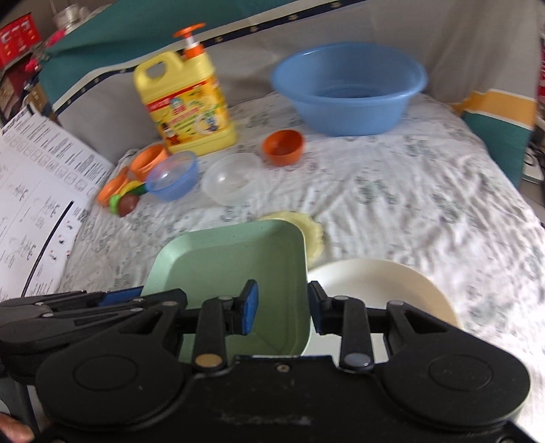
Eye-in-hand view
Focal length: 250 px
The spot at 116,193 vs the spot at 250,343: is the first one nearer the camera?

No

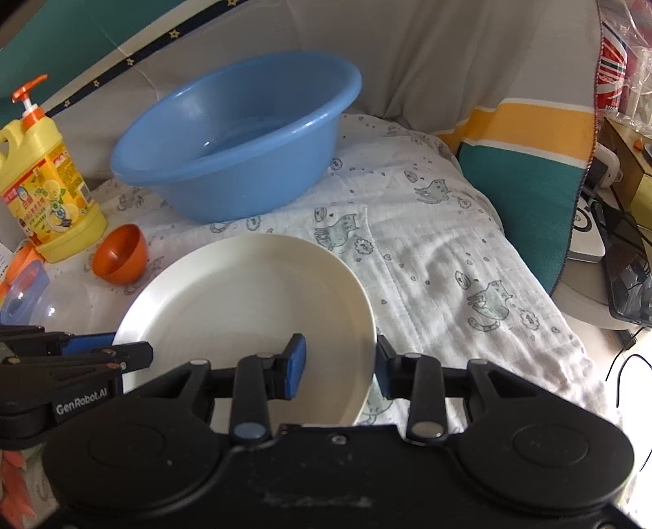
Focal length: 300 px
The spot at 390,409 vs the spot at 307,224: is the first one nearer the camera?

Yes

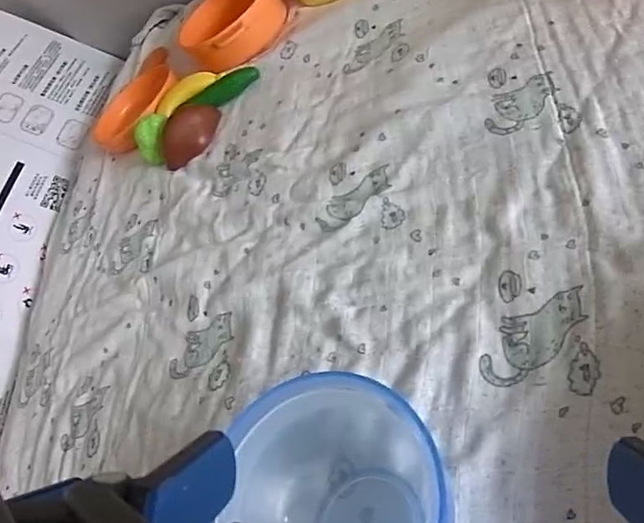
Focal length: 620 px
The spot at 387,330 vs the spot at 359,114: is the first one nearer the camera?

Yes

